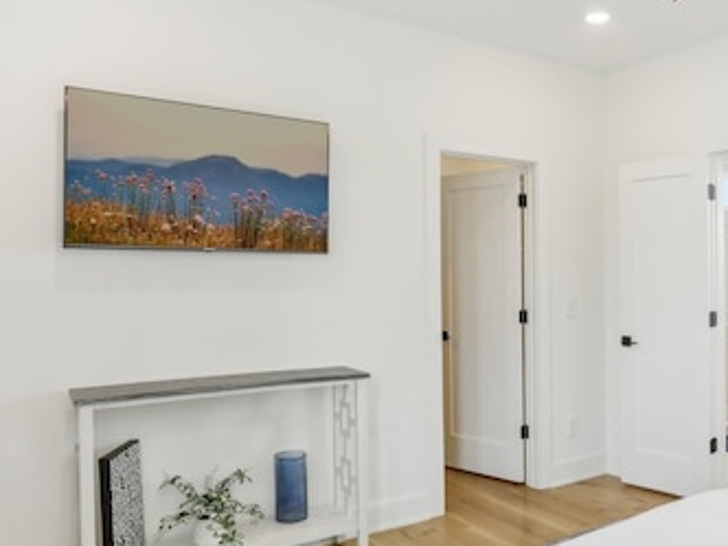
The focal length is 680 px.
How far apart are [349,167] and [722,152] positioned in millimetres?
2133

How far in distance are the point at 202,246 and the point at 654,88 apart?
287 cm

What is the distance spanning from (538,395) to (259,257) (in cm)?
194

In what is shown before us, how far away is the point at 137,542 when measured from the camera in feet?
9.92

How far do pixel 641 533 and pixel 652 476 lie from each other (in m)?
2.58

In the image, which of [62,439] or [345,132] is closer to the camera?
[62,439]

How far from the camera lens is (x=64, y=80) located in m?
3.08

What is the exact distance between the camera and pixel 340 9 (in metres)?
3.62

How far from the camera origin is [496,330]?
14.5 feet

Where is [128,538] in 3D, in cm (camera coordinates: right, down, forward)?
(-91, 106, 293)

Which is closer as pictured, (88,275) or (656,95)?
(88,275)

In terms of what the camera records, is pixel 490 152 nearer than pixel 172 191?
No

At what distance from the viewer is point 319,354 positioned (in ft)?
11.6

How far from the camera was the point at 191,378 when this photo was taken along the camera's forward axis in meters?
3.23

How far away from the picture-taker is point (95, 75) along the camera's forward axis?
123 inches

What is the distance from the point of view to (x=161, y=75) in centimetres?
325

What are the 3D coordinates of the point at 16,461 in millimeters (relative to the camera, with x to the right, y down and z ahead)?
(-1326, 745, 2982)

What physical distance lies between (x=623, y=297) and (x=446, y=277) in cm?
127

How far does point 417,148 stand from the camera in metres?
3.81

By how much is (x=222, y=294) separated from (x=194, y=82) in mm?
971

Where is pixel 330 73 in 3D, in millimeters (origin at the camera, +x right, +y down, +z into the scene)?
(-148, -1016, 3597)
